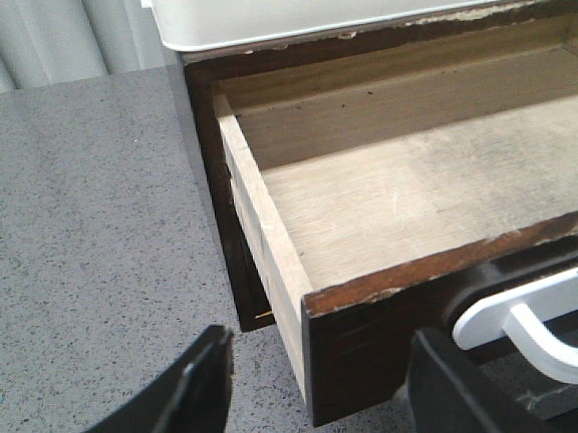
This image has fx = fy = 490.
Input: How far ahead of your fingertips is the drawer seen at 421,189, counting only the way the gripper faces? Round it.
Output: 0.19 m.
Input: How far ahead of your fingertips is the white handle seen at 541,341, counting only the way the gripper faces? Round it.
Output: 0.05 m.
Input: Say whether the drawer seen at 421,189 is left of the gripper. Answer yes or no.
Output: No.
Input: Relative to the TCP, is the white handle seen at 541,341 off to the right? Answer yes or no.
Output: Yes.
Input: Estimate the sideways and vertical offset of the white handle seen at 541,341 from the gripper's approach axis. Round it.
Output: Right: 0.08 m; down: 0.03 m.
